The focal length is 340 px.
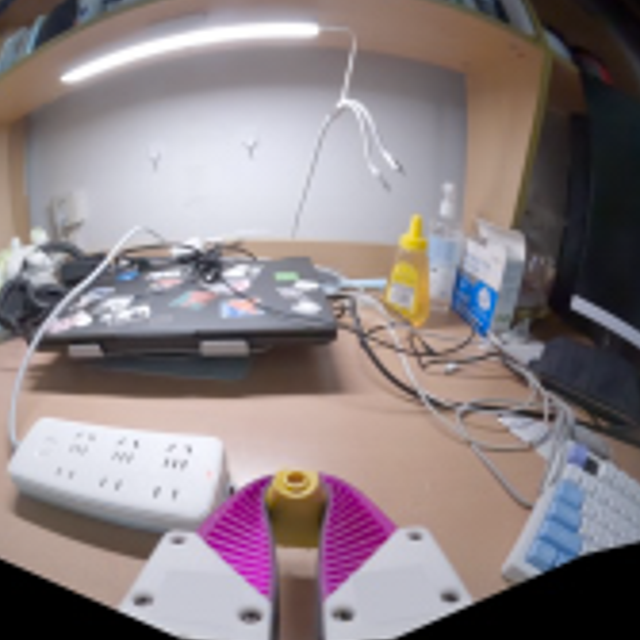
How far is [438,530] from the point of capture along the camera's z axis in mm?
186

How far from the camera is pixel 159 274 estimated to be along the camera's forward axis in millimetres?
448

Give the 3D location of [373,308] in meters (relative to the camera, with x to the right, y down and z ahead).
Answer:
(0.083, -0.018, 0.511)

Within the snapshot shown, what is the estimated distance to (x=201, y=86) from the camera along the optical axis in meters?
0.56

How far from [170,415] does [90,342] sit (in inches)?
4.69

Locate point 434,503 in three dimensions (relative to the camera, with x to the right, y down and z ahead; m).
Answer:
(0.087, 0.131, 0.207)

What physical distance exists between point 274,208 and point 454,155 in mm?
440

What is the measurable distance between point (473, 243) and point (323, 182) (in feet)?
1.17

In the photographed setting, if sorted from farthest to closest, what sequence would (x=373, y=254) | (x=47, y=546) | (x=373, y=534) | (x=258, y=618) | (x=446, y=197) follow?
(x=373, y=254)
(x=446, y=197)
(x=47, y=546)
(x=373, y=534)
(x=258, y=618)

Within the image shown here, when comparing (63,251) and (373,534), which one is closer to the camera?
(373,534)

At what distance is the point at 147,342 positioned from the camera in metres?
0.29

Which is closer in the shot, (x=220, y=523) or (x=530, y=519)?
(x=220, y=523)

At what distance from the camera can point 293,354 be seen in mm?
383

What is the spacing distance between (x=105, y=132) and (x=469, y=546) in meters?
0.94

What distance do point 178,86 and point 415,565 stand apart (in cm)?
83.1

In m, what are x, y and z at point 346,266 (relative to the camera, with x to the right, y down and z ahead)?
(0.049, -0.096, 0.595)

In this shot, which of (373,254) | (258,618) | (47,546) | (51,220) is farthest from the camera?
(51,220)

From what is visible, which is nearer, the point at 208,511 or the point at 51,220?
the point at 208,511

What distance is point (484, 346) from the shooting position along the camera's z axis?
42.5cm

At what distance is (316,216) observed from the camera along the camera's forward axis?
28.21 inches

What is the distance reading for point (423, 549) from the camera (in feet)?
0.27

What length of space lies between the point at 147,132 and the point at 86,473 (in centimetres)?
71.6

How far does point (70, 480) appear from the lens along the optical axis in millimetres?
160
